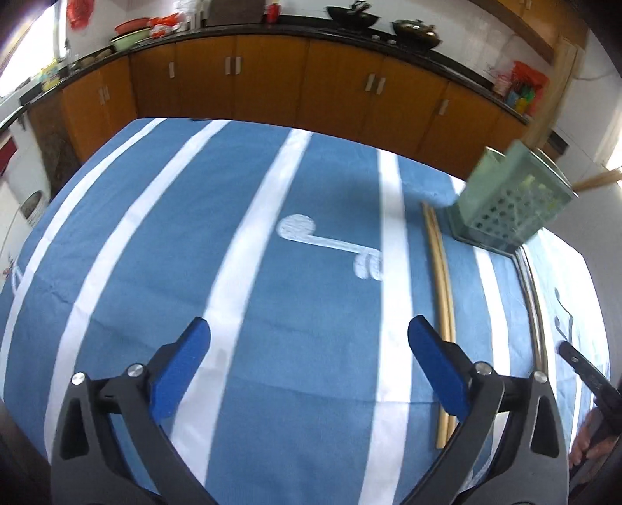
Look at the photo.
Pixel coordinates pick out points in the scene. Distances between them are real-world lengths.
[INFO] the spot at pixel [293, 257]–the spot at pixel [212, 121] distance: 28.2 centimetres
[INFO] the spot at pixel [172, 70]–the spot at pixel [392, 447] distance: 168.9 centimetres
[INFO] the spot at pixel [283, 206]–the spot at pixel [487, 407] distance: 22.3 centimetres
